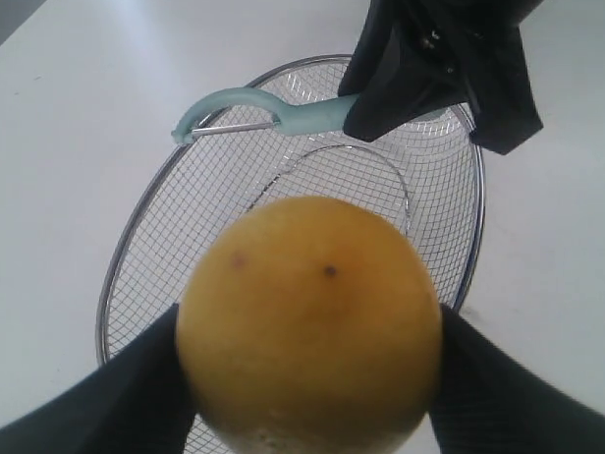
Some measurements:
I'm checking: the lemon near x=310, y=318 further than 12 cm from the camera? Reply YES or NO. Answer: NO
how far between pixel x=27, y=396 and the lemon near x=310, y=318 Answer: 33.4 cm or so.
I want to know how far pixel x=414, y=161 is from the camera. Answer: Its depth is about 38.8 cm.
